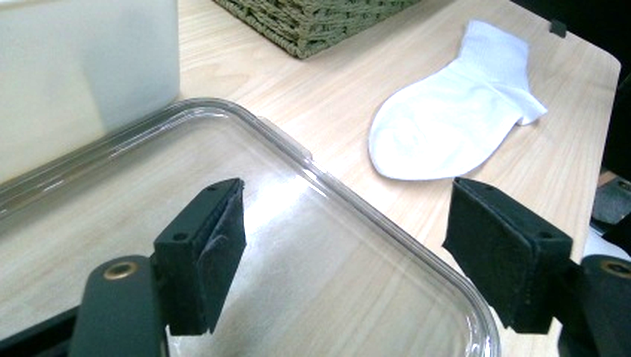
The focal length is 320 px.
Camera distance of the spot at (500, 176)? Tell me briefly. Roughly 8.8 in.
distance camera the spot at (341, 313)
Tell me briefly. About 5.6 in from the camera.
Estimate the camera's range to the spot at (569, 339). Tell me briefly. Looks like 2.5 in.
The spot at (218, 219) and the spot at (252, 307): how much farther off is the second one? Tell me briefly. 2.2 in behind.
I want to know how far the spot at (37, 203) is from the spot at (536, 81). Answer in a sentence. The distance is about 15.9 in.
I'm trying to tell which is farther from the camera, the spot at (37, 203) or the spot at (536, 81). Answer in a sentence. The spot at (536, 81) is more distant.
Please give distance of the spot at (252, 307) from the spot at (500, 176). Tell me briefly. Straight line: 7.4 in.
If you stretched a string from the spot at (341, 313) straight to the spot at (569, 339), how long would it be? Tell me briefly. Roughly 3.6 in.
